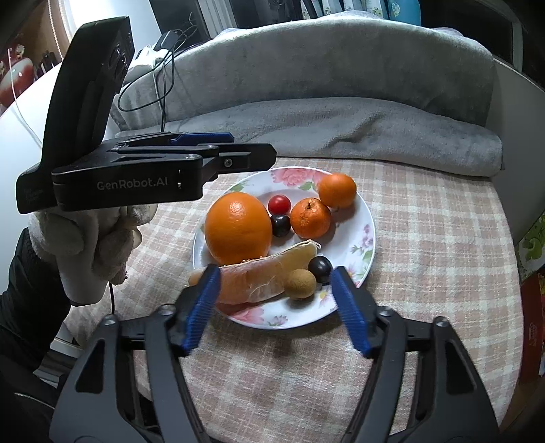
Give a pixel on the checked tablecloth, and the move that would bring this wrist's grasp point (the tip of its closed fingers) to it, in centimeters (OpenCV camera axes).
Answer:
(442,238), offset (18.3, -1.0, 4.5)

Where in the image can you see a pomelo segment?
[266, 277]

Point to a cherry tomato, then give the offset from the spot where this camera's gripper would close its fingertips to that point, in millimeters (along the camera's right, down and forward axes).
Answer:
[280, 204], offset (5, -47, 95)

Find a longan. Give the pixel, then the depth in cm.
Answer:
(300, 283), 15.0 cm

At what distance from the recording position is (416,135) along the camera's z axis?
21.7 cm

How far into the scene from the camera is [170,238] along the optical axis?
0.264 metres

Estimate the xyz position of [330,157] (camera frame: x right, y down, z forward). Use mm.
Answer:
(83, -83, 291)

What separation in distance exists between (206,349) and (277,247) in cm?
12.6

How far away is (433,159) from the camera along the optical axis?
218mm

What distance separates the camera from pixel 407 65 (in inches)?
7.18

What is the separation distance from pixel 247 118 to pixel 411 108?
248mm

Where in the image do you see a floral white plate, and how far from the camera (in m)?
[358,246], 0.172 m

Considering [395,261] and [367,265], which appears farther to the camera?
[395,261]

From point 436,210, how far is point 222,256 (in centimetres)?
24.1

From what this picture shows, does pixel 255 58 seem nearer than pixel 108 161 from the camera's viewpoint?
No

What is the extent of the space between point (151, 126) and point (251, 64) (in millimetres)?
299

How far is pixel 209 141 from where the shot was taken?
6.75 inches

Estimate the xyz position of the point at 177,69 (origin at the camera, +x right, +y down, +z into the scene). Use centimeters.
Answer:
(-17.5, -26.3, 28.3)

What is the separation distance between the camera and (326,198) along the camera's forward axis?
193 millimetres

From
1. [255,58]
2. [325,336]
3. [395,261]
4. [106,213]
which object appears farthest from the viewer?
[255,58]

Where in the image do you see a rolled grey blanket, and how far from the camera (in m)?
(340, 128), 0.263 m

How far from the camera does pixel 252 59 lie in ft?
0.819

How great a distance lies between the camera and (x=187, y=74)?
28.9 cm
